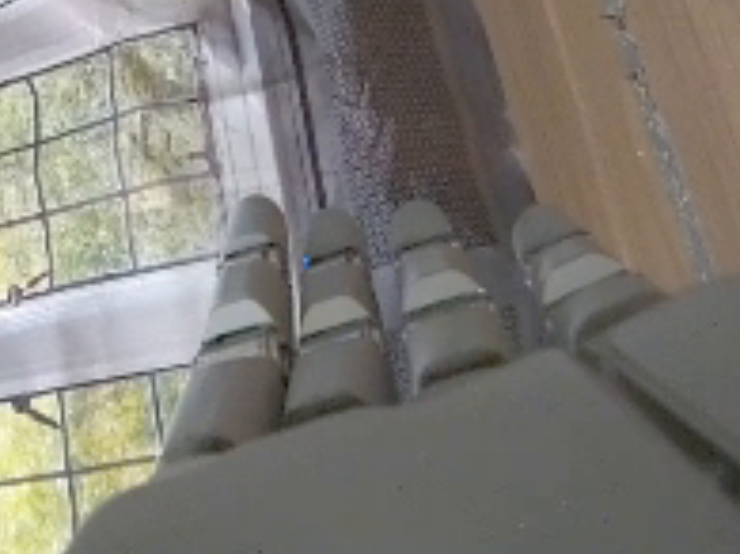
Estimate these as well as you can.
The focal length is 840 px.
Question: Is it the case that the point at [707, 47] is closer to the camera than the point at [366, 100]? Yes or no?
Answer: yes

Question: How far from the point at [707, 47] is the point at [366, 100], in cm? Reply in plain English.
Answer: Around 32.2 cm.

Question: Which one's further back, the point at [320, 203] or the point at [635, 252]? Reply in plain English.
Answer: The point at [320, 203] is deeper.

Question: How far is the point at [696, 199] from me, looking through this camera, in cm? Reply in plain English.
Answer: Depth: 36.2 cm.

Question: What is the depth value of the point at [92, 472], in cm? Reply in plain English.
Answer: Around 57.6 cm.

